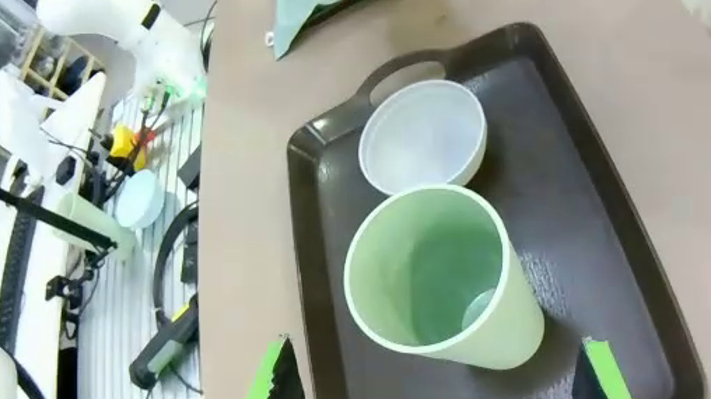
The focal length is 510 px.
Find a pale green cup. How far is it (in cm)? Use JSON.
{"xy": [440, 279], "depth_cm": 34.4}
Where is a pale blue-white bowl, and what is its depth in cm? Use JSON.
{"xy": [426, 139], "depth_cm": 46.8}
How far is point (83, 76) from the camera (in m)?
2.855
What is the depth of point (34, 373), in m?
0.761
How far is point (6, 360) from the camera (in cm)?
37.1
